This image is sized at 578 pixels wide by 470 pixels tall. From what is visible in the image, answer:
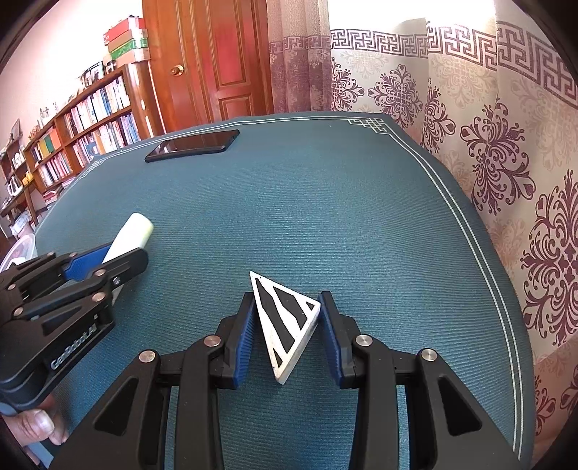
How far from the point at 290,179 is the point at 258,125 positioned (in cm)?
20.9

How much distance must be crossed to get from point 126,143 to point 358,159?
1454mm

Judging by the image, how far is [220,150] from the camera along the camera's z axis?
0.965 ft

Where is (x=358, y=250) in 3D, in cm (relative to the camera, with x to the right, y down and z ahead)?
(5.3, 0.6, 15.5)

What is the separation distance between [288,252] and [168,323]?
9.8 centimetres

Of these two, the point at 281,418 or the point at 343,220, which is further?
the point at 343,220

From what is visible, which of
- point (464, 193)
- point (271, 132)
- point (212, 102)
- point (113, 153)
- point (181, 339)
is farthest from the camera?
point (212, 102)

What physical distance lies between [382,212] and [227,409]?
0.610 feet

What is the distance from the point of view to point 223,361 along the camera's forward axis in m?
0.07

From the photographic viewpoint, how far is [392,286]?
0.431 feet

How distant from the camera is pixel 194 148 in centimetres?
30.2

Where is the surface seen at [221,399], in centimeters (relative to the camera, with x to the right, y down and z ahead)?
(-3.4, 8.5, 9.4)

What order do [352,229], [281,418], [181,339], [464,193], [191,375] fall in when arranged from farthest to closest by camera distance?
[464,193], [352,229], [181,339], [281,418], [191,375]

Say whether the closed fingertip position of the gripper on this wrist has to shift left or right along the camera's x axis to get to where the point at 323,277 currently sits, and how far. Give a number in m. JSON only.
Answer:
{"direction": "right", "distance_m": 0.024}

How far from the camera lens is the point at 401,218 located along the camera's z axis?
173 millimetres

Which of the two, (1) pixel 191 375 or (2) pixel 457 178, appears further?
(2) pixel 457 178

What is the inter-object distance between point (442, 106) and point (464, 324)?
249 millimetres

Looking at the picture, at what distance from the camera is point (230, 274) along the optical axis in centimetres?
15.0

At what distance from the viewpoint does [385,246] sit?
155 millimetres

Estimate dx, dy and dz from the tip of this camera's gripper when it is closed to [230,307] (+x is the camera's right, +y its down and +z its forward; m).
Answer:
(-0.036, 0.005, 0.003)

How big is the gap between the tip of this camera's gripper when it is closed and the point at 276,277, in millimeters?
21

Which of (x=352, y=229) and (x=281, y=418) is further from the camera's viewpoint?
(x=352, y=229)

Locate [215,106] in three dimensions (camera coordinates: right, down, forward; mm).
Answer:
(-404, -776, 1063)

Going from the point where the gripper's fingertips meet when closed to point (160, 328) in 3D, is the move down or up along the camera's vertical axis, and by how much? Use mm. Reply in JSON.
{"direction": "down", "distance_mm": 22}

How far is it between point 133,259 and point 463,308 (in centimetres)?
23.1

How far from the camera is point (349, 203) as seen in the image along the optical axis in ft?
0.63

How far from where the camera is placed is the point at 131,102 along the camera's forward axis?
2.689 feet
